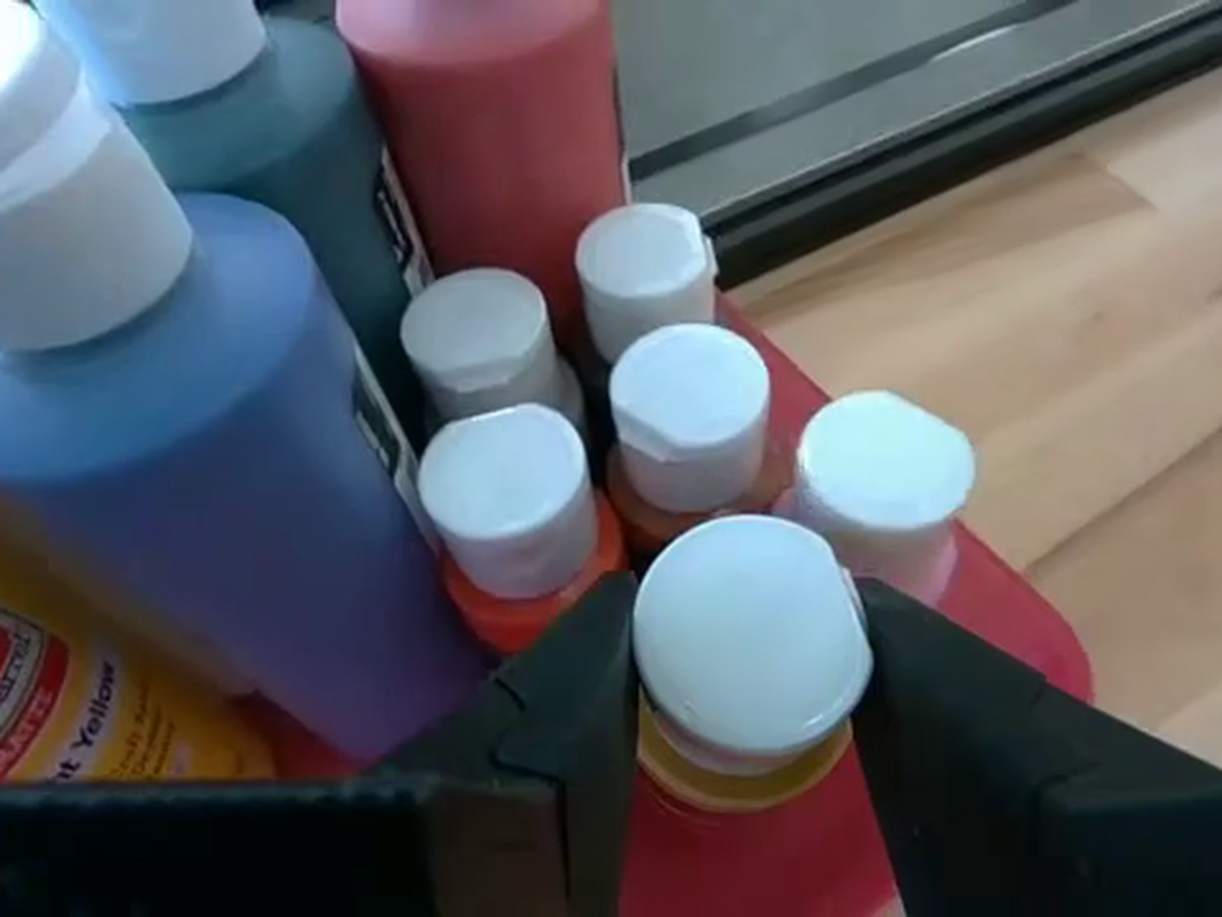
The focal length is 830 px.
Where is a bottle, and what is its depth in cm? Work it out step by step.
Location: (136, 373)
Edges: (38, 519), (284, 220)
Apparent size = √((284 − 38)² + (519 − 220)²) = 387 px
Physical size ≈ 4.7 cm
Depth = focal length × physical size / apparent size = 830 × 4.7 / 387 = 10.1 cm
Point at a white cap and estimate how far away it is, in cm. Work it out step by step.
Location: (510, 505)
Edges: (487, 413), (534, 598)
Apparent size = √((534 − 487)² + (598 − 413)²) = 191 px
Physical size ≈ 3.1 cm
Depth = focal length × physical size / apparent size = 830 × 3.1 / 191 = 13.5 cm
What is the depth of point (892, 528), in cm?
12.1
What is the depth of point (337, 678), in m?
0.142
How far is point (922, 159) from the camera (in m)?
0.303
